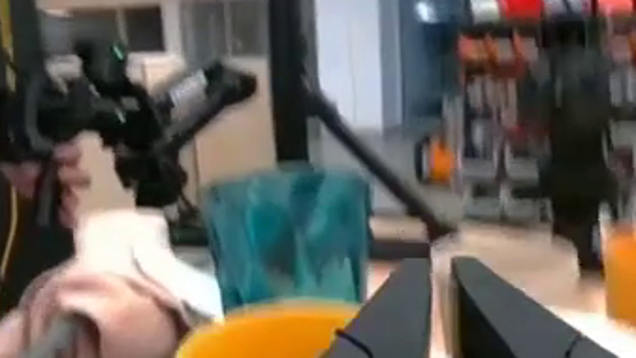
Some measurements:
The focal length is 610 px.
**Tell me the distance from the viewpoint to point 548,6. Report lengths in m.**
2.123 m

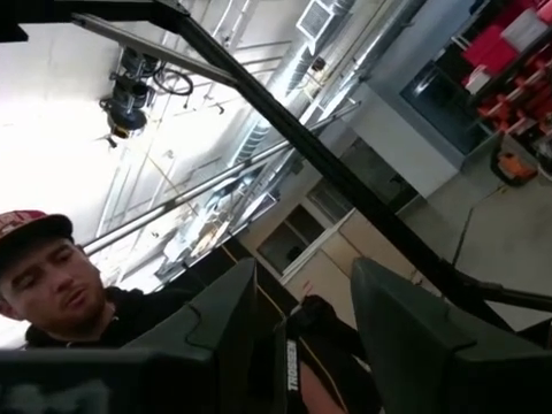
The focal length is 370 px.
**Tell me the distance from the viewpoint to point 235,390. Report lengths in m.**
0.074 m

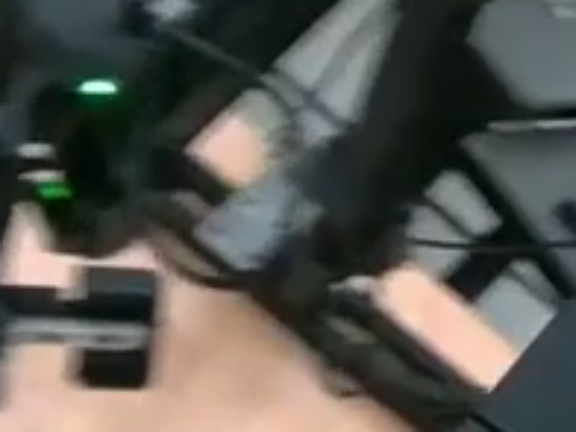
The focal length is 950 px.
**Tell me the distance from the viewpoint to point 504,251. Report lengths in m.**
0.950 m

